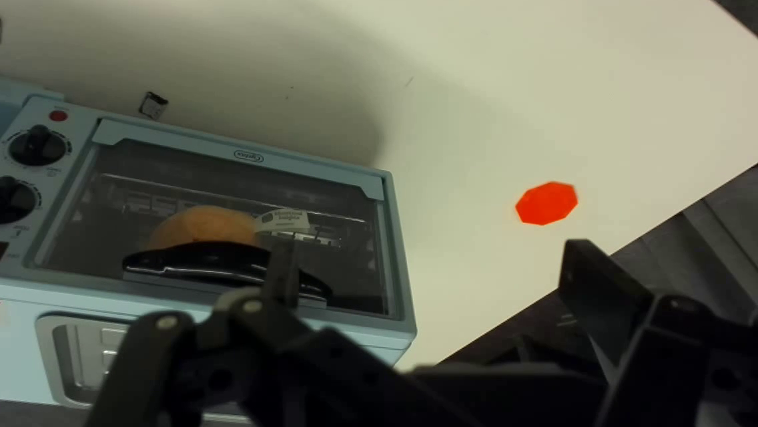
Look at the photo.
will need to grip the red octagonal sticker seen at (546, 202), how wide is it
[cm] Format: JSON Answer: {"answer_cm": 6.3}
What's the camera's distance to the red octagonal sticker seen at (546, 202), in cm? Format: JSON Answer: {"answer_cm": 52.4}
